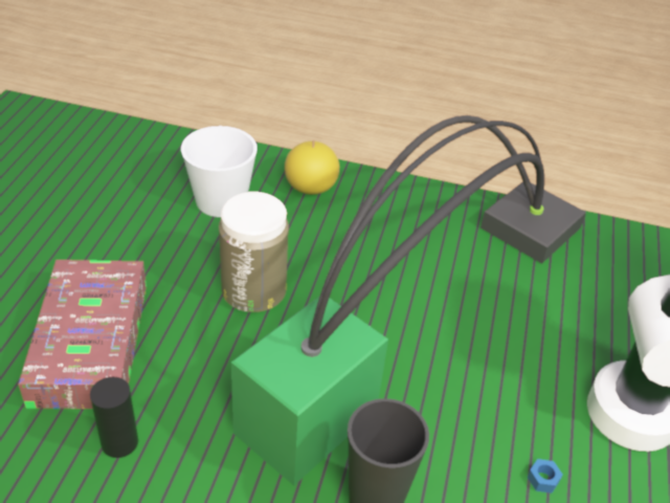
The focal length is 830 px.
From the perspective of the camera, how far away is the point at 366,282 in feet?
2.264

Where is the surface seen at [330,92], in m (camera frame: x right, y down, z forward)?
(-0.016, -0.530, 2.772)

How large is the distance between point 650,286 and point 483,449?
0.717 ft

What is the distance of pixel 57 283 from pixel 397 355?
36.4 cm

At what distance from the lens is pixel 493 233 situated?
3.350ft

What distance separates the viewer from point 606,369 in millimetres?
834

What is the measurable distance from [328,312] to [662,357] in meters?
0.296

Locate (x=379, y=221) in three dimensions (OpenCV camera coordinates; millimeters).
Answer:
(55, -37, 1032)

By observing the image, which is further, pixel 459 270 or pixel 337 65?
pixel 337 65

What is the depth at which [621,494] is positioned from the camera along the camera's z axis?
0.770 metres

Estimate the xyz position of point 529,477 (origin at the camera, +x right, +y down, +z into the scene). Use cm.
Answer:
(18.1, 21.0, 77.3)

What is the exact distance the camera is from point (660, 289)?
0.748 m

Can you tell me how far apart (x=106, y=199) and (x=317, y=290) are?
0.985 ft

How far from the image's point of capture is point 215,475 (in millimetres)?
757

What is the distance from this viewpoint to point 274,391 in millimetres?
694

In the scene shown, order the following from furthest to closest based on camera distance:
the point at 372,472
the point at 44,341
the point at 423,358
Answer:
the point at 423,358
the point at 44,341
the point at 372,472

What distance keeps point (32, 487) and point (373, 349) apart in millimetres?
326

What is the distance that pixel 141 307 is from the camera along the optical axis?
89.6 cm

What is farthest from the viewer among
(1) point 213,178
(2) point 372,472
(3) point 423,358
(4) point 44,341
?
(1) point 213,178

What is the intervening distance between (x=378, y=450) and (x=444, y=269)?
304mm

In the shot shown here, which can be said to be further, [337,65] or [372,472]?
[337,65]

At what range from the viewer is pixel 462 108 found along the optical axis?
9.036ft

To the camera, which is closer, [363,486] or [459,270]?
[363,486]
